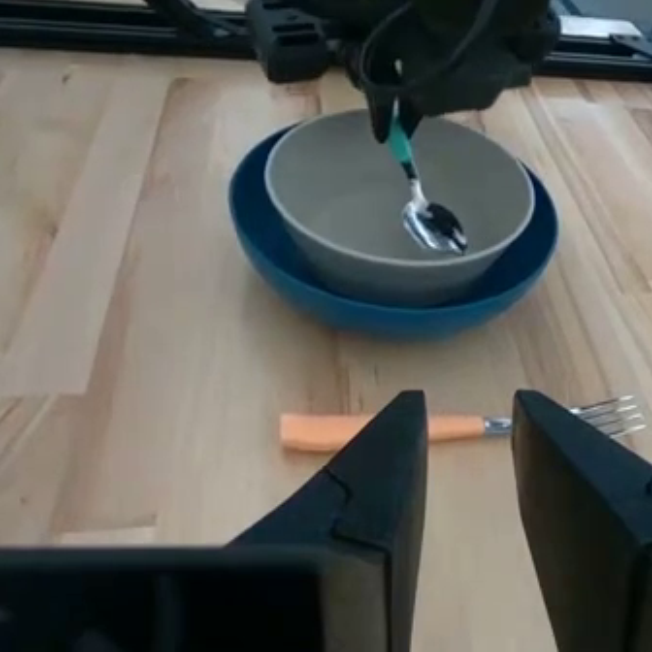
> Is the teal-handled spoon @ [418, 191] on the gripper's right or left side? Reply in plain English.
The teal-handled spoon @ [418, 191] is positioned to the gripper's left.
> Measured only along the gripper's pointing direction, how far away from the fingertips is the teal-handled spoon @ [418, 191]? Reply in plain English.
The approach-axis offset between the TCP and the teal-handled spoon @ [418, 191] is 0.34 m.
